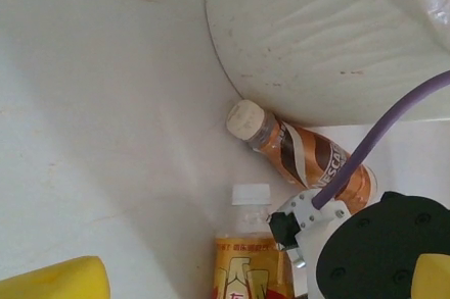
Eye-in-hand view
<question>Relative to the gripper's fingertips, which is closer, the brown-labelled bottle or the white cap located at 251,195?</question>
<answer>the white cap</answer>
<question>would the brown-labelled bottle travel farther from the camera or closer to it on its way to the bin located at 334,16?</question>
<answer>closer</answer>
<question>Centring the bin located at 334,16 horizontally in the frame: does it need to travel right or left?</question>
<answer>left</answer>
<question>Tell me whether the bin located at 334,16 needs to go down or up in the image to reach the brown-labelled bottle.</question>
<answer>down</answer>
